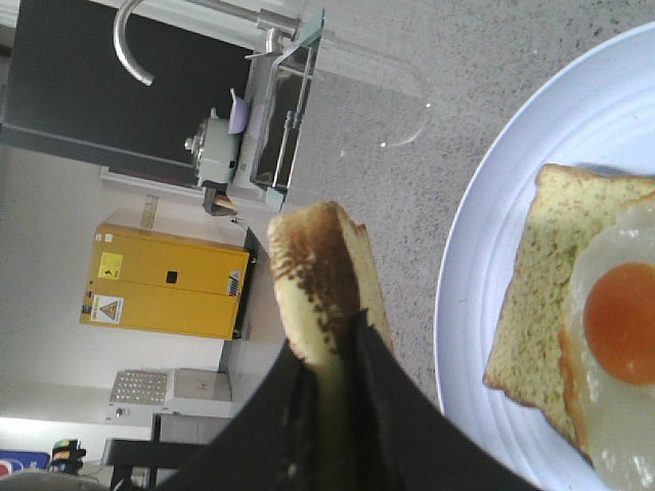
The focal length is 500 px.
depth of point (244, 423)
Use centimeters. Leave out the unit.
7.8

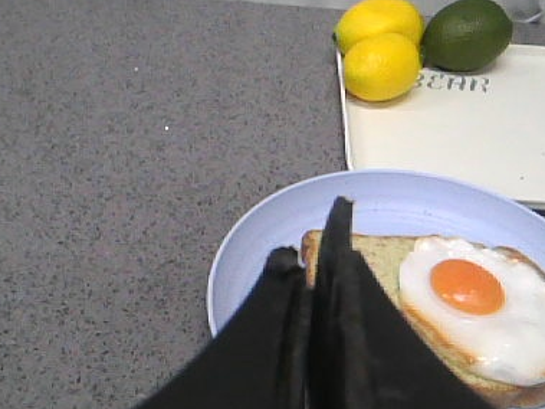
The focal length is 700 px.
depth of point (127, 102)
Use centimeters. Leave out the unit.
57.9

